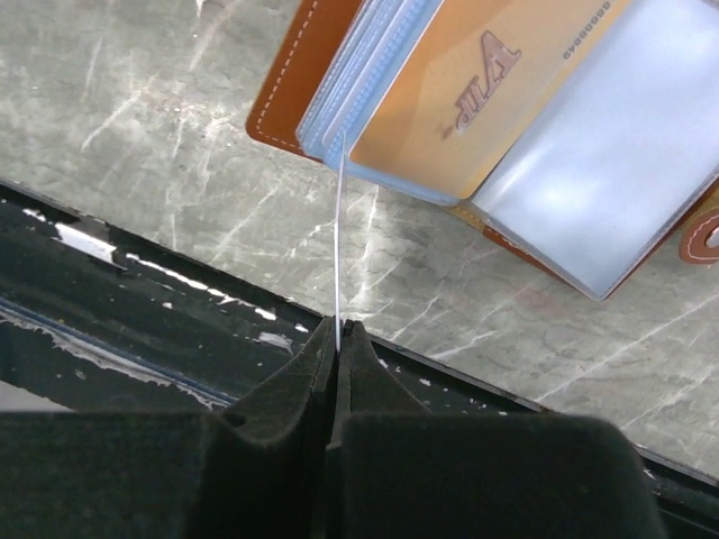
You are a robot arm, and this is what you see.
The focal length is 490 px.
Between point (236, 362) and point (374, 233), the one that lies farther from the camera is point (236, 362).
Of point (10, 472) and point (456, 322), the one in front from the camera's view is point (10, 472).
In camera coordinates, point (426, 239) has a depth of 20 cm.
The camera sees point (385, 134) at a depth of 14 cm.
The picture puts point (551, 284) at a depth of 20 cm.
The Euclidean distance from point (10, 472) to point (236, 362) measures 22 cm.
